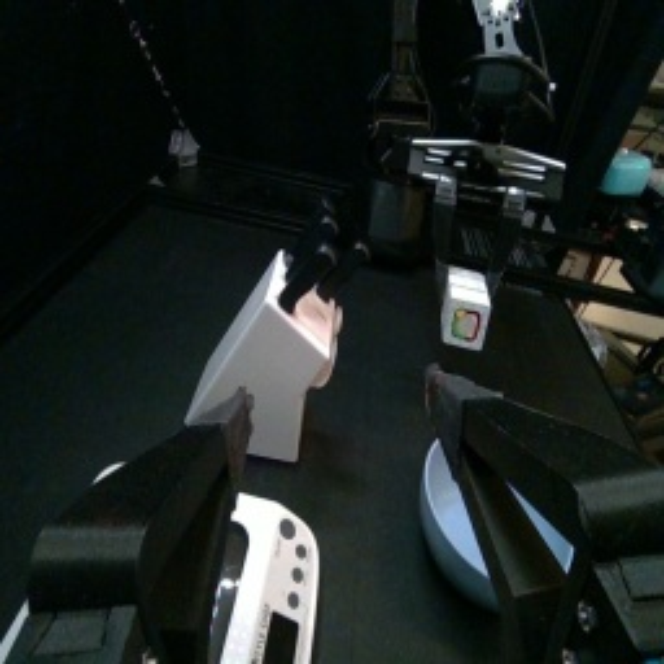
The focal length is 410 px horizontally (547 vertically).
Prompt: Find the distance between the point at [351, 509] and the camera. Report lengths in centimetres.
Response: Around 39.7 centimetres.

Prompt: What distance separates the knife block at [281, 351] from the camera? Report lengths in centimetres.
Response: Around 35.6 centimetres.

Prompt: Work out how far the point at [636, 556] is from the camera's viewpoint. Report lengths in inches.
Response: Around 2.8 inches.

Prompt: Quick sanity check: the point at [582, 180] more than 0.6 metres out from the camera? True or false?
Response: True.

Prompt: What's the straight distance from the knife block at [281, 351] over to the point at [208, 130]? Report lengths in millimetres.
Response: Around 683 millimetres.

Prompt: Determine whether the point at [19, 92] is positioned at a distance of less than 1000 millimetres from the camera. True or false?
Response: True.

